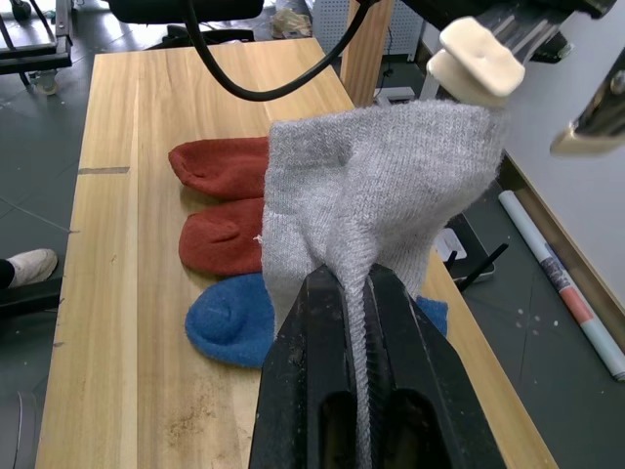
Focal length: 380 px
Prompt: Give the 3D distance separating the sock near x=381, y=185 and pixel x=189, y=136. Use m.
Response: 0.336

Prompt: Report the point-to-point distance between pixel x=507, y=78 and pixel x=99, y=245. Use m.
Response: 0.291

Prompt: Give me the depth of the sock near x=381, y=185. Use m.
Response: 0.089

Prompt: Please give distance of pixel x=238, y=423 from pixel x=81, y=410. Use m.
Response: 0.090

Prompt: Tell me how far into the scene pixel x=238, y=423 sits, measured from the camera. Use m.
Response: 0.224

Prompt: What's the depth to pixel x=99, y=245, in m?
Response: 0.288

